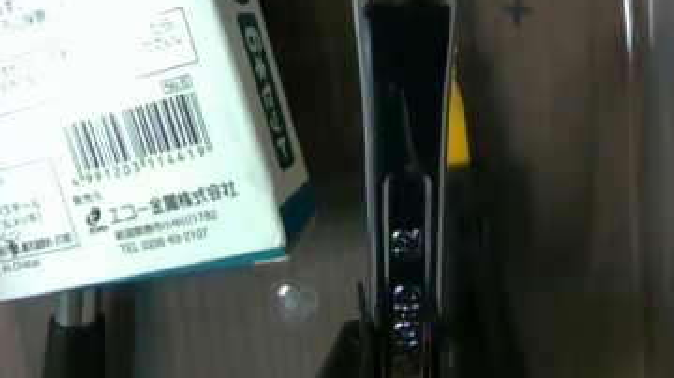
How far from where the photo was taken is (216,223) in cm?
10.6

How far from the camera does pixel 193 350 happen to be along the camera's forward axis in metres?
0.163

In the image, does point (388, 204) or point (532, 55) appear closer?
point (388, 204)

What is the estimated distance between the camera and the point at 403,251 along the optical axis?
0.081 m

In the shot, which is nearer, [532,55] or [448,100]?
[448,100]

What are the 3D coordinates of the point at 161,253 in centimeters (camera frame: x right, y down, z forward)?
(-3.0, 1.1, 11.1)

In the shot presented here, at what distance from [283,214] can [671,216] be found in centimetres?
8.6

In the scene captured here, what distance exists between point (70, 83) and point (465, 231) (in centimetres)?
8.5

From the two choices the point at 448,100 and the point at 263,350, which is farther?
the point at 263,350

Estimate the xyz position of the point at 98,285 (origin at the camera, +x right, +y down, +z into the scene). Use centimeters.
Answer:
(-4.3, 1.7, 11.7)

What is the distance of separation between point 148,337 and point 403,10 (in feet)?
0.413

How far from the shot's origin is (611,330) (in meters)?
0.137

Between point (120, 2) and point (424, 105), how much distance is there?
0.184 ft

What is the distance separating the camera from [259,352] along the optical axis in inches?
6.26

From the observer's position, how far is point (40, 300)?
16.9 cm

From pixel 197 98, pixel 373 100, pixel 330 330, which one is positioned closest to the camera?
pixel 373 100

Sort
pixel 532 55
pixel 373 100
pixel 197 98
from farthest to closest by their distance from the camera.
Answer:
1. pixel 532 55
2. pixel 197 98
3. pixel 373 100

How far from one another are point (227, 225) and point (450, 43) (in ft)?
0.175

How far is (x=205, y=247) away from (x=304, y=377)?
64 mm

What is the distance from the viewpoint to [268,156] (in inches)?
4.09

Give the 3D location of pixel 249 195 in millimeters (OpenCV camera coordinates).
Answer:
(-14, 1, 104)

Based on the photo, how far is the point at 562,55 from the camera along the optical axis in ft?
0.409

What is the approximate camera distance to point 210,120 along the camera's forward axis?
0.101 metres
